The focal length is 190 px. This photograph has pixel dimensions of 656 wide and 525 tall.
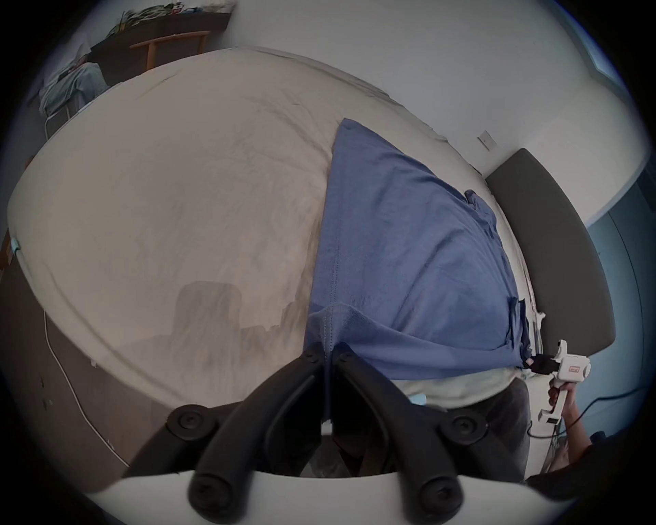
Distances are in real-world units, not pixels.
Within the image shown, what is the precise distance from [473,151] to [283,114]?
156.4cm

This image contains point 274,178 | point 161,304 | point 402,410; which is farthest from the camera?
point 274,178

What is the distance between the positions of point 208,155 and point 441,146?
1096 mm

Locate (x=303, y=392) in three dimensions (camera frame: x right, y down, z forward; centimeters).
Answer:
(-1.0, 5.2, 6.6)

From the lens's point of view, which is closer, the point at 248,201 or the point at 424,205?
the point at 248,201

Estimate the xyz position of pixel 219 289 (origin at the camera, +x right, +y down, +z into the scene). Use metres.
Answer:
(-0.087, 0.021, 0.139)

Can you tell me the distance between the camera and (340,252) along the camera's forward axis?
0.656 feet

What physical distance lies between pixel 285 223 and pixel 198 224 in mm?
85

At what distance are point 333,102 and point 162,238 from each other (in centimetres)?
52.5

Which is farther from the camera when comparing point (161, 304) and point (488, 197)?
point (488, 197)

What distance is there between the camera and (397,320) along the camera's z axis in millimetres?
190

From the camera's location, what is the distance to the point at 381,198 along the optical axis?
268 mm

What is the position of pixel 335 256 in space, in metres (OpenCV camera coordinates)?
(0.007, -0.006, 0.196)

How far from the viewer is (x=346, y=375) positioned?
7.3cm

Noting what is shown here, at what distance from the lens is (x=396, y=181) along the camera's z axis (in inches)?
12.13

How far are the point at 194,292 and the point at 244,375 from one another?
7.5 cm

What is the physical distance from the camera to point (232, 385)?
4.50 inches

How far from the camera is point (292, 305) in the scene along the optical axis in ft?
0.529

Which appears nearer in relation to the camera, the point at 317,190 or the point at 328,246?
the point at 328,246

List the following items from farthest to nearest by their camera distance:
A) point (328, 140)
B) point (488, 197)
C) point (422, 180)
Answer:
1. point (488, 197)
2. point (422, 180)
3. point (328, 140)

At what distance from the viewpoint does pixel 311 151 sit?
257 millimetres

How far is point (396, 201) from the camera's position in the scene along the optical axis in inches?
11.04

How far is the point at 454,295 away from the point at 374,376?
0.239 metres
